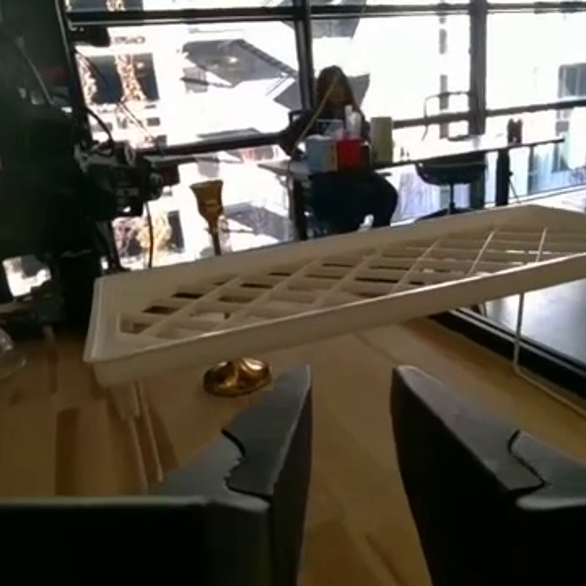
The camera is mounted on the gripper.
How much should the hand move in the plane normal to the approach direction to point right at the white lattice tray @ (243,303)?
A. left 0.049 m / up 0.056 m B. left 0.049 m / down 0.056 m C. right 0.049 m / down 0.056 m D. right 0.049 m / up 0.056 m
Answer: B.
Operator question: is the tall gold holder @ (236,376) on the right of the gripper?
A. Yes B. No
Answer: B.
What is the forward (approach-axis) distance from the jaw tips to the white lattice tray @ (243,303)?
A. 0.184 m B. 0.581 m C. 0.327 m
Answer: A.
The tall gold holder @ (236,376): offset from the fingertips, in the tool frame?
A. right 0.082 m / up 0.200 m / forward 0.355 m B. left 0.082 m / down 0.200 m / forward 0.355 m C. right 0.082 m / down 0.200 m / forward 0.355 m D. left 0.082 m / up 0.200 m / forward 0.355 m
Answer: B.
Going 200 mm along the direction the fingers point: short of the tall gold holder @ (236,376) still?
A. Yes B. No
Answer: A.
